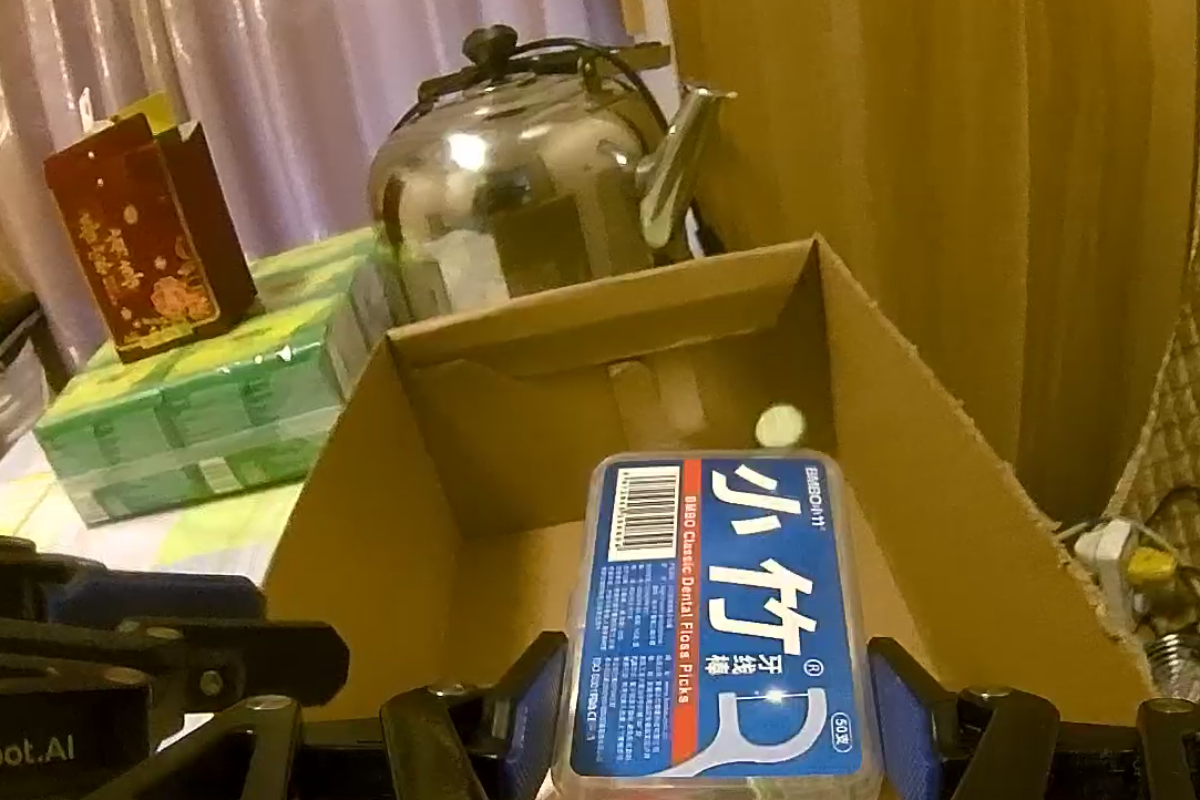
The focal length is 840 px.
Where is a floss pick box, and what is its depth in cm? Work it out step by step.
Pixel: (719, 632)
Endpoints: (567, 666), (866, 645)
Span in pixels = √((866 − 567)² + (666 − 645)²) = 300 px
True span ≈ 4.9 cm
Distance = focal length × true span ÷ span in pixels = 840 × 4.9 ÷ 300 = 13.7 cm
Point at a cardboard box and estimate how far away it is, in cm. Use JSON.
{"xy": [941, 399], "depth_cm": 24.9}
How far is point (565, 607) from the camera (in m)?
0.390
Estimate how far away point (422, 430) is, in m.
0.398
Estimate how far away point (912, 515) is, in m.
0.318
